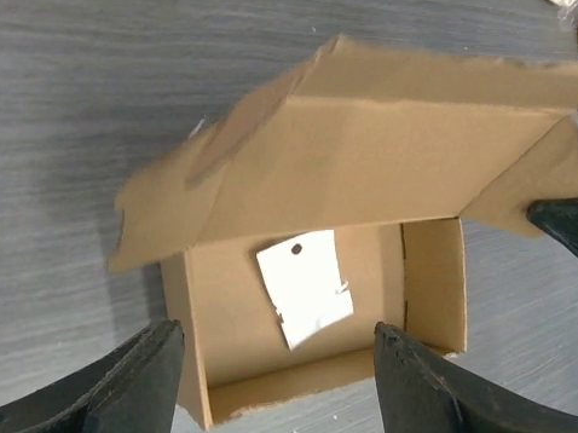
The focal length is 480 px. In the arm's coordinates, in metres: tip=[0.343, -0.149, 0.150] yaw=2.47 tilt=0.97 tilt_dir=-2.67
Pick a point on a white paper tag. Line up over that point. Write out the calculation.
White paper tag: at (308, 293)
Spot straight below the gripper: (179, 305)
Error right in the picture ≈ 0.095 m
Error up in the picture ≈ 0.000 m
Picture right, in the arm's axes = (cos(yaw), sin(yaw)) = (cos(2.47), sin(2.47)) = (-0.783, 0.622)
Picture up, in the arm's axes = (-sin(yaw), cos(yaw)) = (-0.622, -0.783)
Move = error right · picture right + error up · picture up = 0.095 · (-0.783, 0.622) + 0.000 · (-0.622, -0.783) = (-0.074, 0.059) m
Target = tip + move = (0.343, -0.149) + (-0.074, 0.059) = (0.269, -0.090) m
Distance to move = √((-0.074)² + 0.059²) = 0.095 m
Already lined up (within 0.02 m)? 0.095 ≥ 0.02, so no
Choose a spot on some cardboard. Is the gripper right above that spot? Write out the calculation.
Cardboard: at (374, 144)
Spot straight below the gripper: (179, 305)
Error right in the picture ≈ 0.049 m
Error up in the picture ≈ 0.066 m
Picture right, in the arm's axes = (cos(yaw), sin(yaw)) = (cos(2.47), sin(2.47)) = (-0.783, 0.622)
Picture up, in the arm's axes = (-sin(yaw), cos(yaw)) = (-0.622, -0.783)
Move = error right · picture right + error up · picture up = 0.049 · (-0.783, 0.622) + 0.066 · (-0.622, -0.783) = (-0.079, -0.021) m
Target = tip + move = (0.343, -0.149) + (-0.079, -0.021) = (0.264, -0.170) m
Distance to move = √((-0.079)² + (-0.021)²) = 0.082 m
Lined up (within 0.02 m)? 0.082 ≥ 0.02, so no
